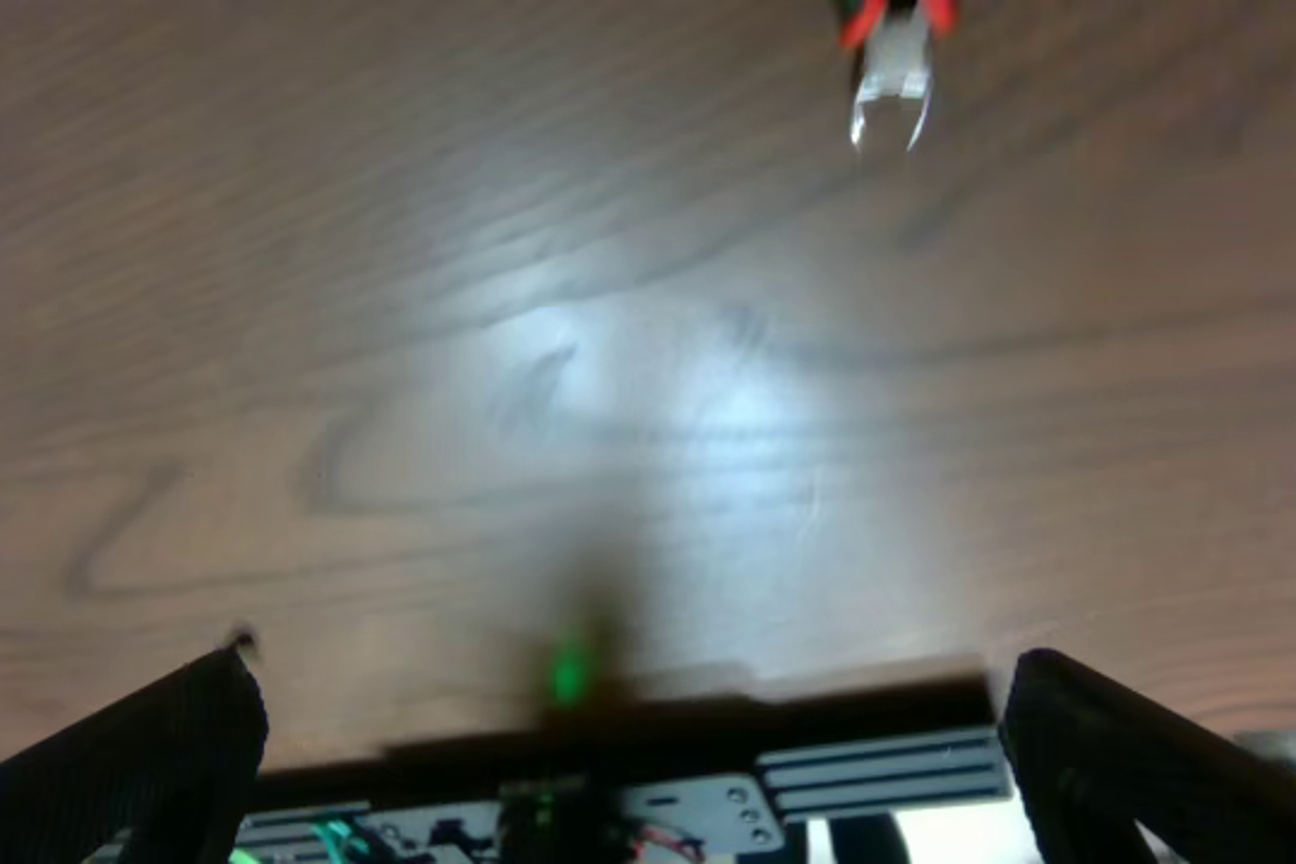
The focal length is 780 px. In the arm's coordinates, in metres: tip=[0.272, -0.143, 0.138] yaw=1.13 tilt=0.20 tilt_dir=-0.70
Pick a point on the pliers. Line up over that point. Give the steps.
Pliers: pixel (896, 61)
Where the gripper would land: (658, 236)
Gap right in the image ≈ 0.054 m
Gap up in the image ≈ 0.049 m
Image right, in the arm's axes = (cos(yaw), sin(yaw)) = (cos(1.13), sin(1.13)) = (0.427, 0.904)
Image up, in the arm's axes = (-sin(yaw), cos(yaw)) = (-0.904, 0.427)
Move = gap right × image right + gap up × image up = 0.054 × (0.427, 0.904) + 0.049 × (-0.904, 0.427) = (-0.021, 0.070) m
Target = tip + move = (0.272, -0.143) + (-0.021, 0.070) = (0.251, -0.073) m
Length of the move = √((-0.021)² + 0.070²) = 0.073 m
Lined up before moving (within 0.02 m)? 0.073 ≥ 0.02, so no
